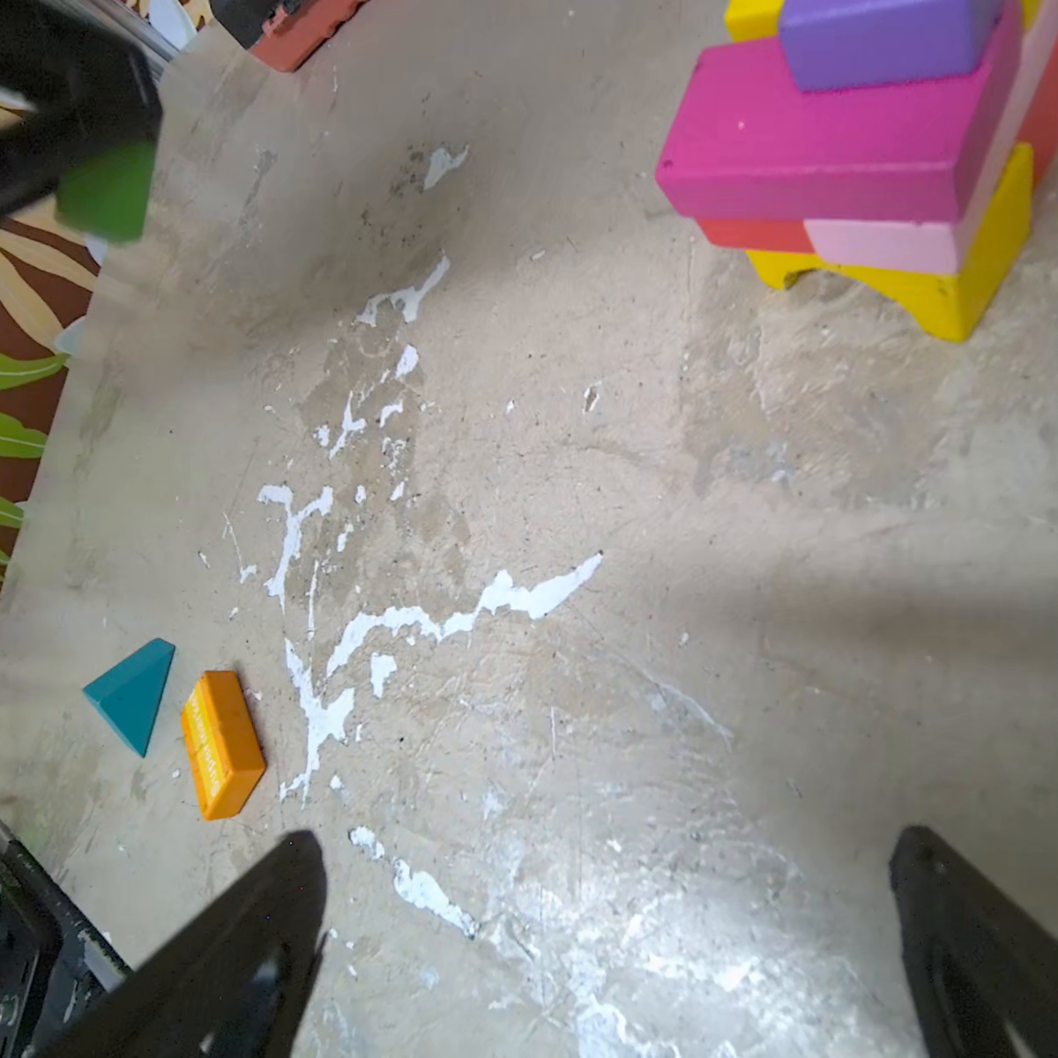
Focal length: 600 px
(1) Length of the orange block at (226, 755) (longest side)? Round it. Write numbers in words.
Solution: six centimetres
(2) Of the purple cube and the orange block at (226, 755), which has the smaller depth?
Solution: the purple cube
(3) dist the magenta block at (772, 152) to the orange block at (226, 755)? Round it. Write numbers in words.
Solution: twenty-nine centimetres
